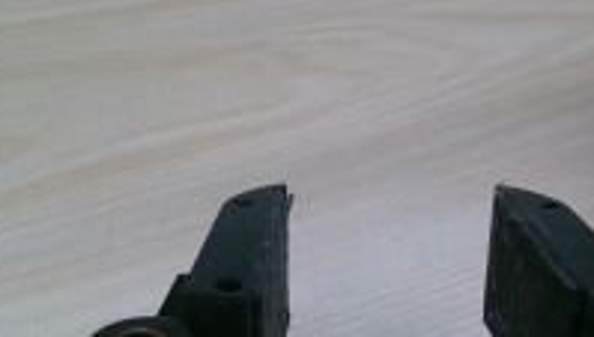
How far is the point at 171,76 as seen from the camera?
0.677ft

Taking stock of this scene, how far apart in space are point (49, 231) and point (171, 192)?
0.104 feet

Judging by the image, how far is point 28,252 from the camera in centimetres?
16.3

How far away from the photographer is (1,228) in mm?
168

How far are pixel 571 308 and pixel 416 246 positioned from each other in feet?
0.307

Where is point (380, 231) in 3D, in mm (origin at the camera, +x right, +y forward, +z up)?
(22, 171, -17)

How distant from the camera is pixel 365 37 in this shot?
22.3 centimetres

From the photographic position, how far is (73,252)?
0.164m

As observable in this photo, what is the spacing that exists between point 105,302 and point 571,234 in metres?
0.109

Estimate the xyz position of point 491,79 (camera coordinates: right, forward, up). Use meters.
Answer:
(0.064, 0.212, 0.029)

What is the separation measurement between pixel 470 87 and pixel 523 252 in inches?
4.91

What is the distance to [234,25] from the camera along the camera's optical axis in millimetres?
223

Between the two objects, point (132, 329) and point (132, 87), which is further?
point (132, 87)

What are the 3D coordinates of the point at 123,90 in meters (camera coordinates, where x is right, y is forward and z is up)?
(-0.051, 0.201, 0.022)

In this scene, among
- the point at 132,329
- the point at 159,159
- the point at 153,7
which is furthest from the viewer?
the point at 153,7

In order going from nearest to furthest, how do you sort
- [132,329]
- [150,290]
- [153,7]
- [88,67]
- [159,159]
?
[132,329]
[150,290]
[159,159]
[88,67]
[153,7]

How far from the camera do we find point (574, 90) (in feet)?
0.691

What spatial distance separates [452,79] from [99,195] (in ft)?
0.374

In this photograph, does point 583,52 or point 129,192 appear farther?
point 583,52

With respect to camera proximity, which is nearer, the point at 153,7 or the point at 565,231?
the point at 565,231

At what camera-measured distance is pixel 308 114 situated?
19.8 centimetres

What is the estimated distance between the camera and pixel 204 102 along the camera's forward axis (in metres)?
0.199

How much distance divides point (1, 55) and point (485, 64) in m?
0.152
